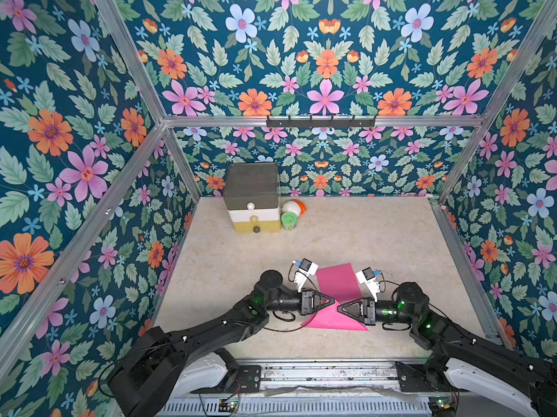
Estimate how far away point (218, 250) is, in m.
1.04
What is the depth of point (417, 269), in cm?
98.7
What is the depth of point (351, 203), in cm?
121.3
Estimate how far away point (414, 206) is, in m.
1.20
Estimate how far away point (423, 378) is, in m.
0.74
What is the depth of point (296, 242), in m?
1.07
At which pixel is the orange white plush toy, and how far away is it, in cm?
(296, 206), 111.8 cm
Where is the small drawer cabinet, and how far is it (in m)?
(250, 195), 0.949 m
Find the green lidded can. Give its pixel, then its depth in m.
(290, 219), 1.076 m
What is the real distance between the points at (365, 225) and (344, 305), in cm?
50.6
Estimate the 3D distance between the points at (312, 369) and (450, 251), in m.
0.71
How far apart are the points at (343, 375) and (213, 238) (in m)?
0.71
